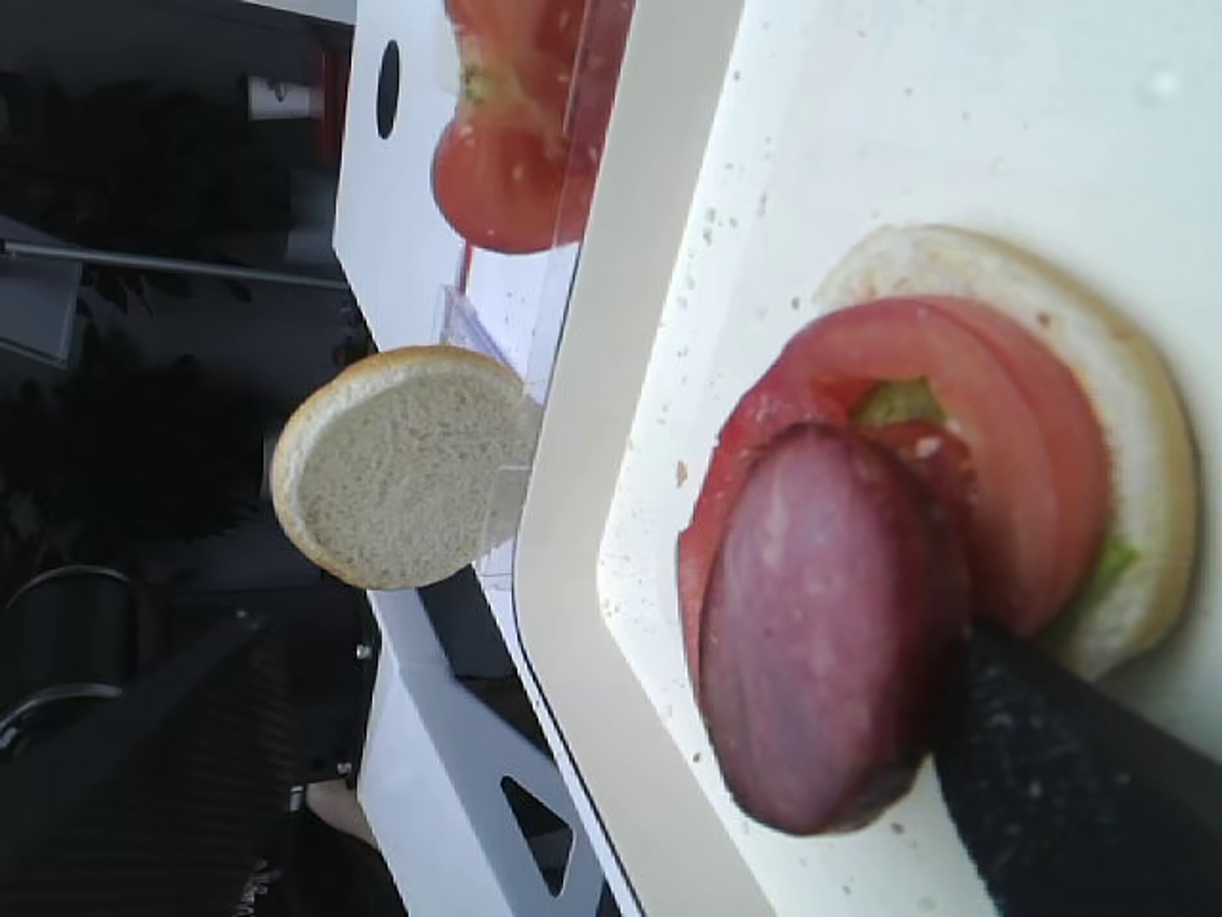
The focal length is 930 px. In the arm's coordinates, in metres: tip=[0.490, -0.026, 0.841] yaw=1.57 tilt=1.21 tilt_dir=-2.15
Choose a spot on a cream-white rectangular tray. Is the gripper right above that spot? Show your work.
Cream-white rectangular tray: at (1051, 125)
Where the gripper would land: (758, 680)
Offset right in the image ~ 0.018 m
Offset up in the image ~ 0.083 m
Image right, in the arm's axes = (cos(yaw), sin(yaw)) = (cos(1.57), sin(1.57)) = (0.001, 1.000)
Image up, in the arm's axes = (-sin(yaw), cos(yaw)) = (-1.000, 0.001)
Move = offset right * image right + offset up * image up = 0.018 * (0.001, 1.000) + 0.083 * (-1.000, 0.001) = (-0.083, 0.018) m
New position = tip + move = (0.490, -0.026) + (-0.083, 0.018) = (0.407, -0.008) m
Distance to move = sqrt((-0.083)**2 + 0.018**2) = 0.085 m
Lined up (within 0.02 m)? 0.085 >= 0.02, so no
